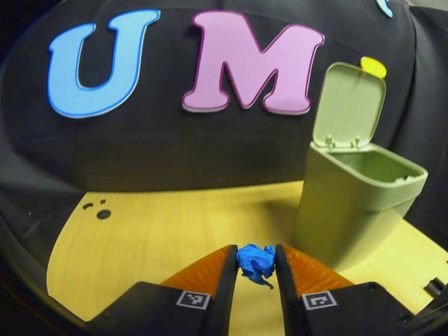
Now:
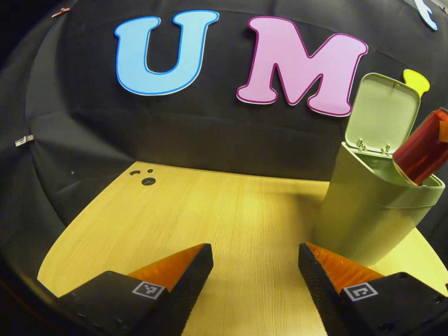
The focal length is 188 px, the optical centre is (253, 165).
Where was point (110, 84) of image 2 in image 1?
[44, 109]
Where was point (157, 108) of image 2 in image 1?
[97, 130]
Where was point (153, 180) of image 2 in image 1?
[108, 211]
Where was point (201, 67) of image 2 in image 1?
[138, 76]
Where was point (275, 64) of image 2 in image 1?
[224, 63]
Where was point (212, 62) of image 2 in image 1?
[153, 69]
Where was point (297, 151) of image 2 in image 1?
[257, 157]
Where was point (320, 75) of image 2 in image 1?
[274, 71]
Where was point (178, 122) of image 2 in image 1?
[122, 142]
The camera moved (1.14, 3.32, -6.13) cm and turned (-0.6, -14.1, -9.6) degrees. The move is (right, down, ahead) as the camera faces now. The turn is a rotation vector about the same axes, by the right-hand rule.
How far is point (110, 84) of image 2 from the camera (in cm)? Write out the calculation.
Match in image 1: (44, 109)
Lens distortion: too large to triangulate
Depth ≈ 43.6 cm
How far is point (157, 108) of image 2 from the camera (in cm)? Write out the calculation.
Match in image 1: (97, 130)
Lens distortion: too large to triangulate
Depth ≈ 52.4 cm
